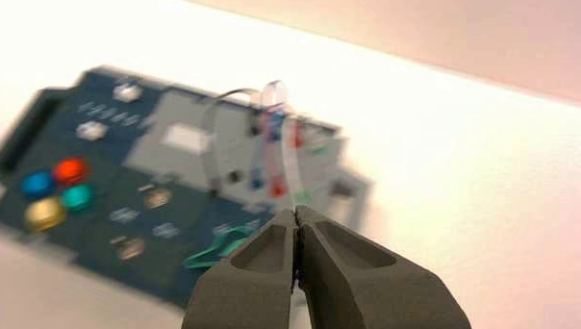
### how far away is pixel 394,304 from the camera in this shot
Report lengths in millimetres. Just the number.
76

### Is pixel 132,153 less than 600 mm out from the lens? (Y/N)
Y

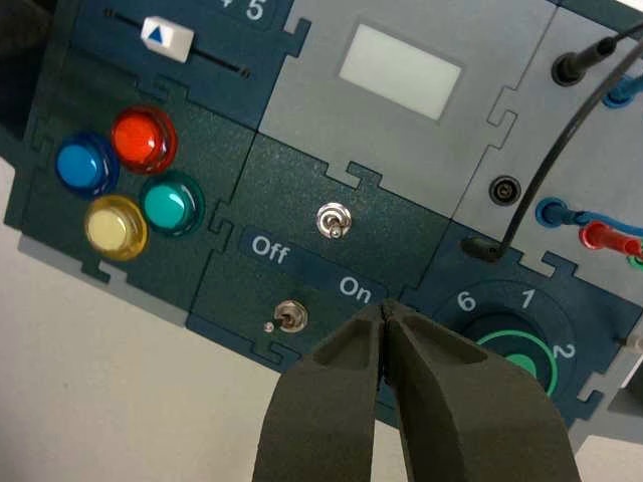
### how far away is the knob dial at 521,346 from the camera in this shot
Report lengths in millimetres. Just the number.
180

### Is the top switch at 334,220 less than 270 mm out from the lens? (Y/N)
Y

